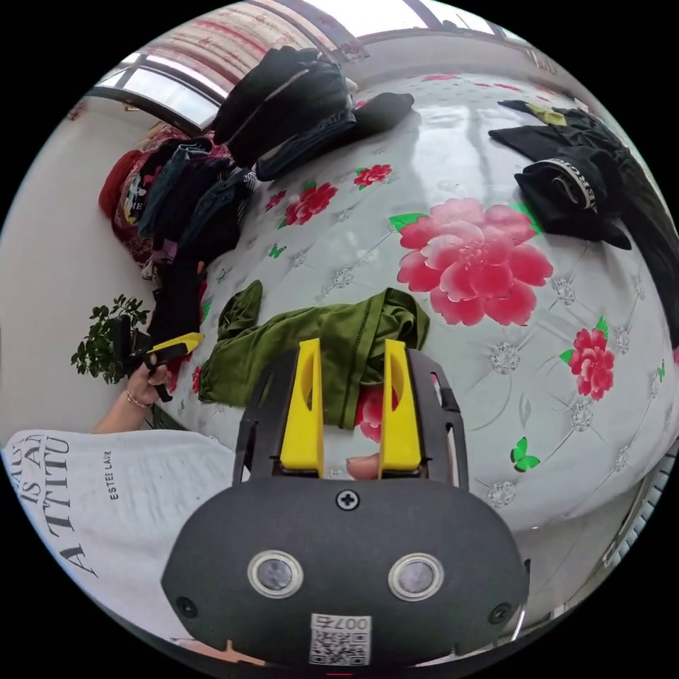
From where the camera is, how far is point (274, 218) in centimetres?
55.3

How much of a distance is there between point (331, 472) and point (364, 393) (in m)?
0.137

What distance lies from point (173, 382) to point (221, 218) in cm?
73.6

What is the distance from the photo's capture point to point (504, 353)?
20.0 centimetres

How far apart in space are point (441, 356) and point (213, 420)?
0.568 metres

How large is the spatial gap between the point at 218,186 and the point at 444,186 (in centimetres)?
78.9

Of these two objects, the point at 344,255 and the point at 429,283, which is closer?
the point at 429,283

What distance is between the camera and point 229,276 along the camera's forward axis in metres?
0.607

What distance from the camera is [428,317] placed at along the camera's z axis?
0.856 ft

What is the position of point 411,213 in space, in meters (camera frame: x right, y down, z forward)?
(0.139, -0.245, 0.309)

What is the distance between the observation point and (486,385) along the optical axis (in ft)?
0.674

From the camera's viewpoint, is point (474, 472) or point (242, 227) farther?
point (242, 227)

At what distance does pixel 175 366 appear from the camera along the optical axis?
702mm

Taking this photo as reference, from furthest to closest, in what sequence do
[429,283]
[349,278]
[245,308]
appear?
[245,308], [349,278], [429,283]

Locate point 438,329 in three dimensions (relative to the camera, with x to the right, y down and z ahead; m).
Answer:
(0.138, -0.023, 0.251)

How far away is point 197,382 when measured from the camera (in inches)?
22.33

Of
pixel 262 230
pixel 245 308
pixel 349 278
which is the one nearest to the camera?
pixel 349 278

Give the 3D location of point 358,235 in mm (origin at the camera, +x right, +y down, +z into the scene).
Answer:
(43, -219, 359)

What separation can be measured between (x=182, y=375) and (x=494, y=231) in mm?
1027

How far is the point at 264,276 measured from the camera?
0.489m

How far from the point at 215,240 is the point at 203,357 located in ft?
1.558

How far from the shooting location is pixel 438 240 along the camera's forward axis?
0.274m

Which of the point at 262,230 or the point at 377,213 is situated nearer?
the point at 377,213
